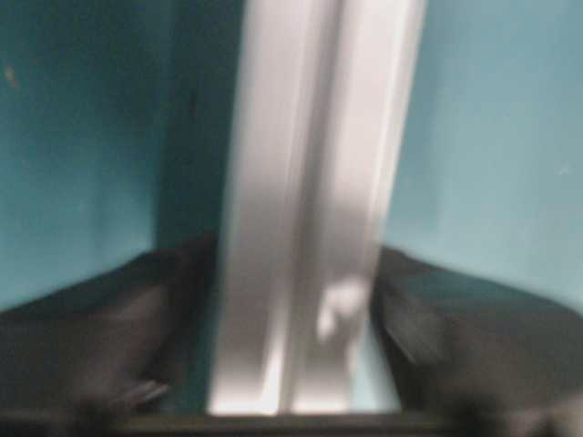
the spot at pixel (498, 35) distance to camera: 14.4 cm.
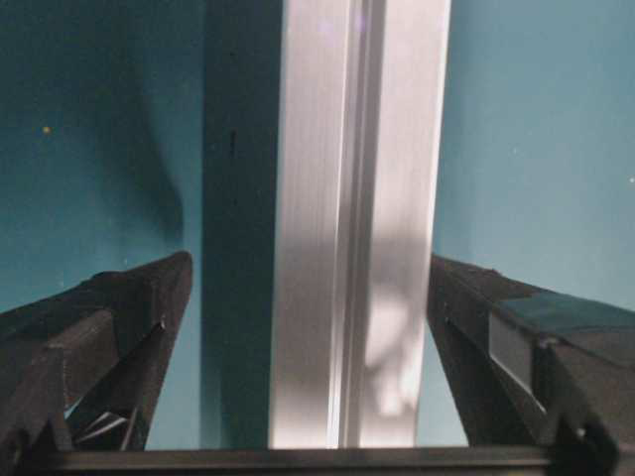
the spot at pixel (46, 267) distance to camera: 14.4 cm.
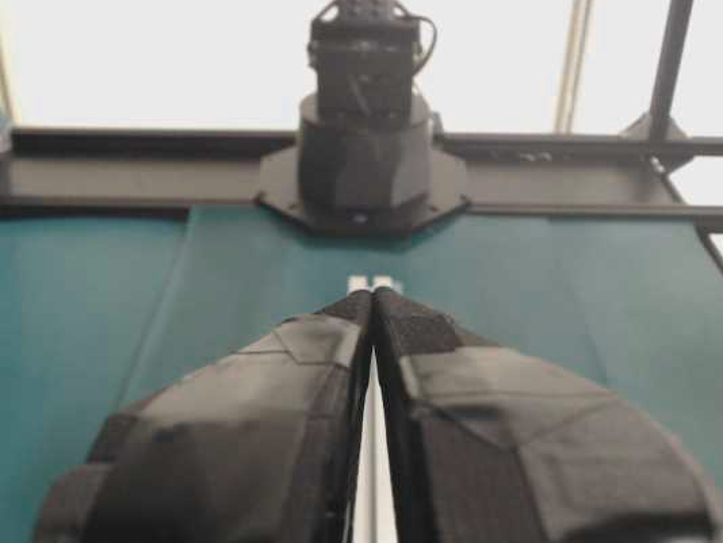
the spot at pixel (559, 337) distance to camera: 51.9 cm.
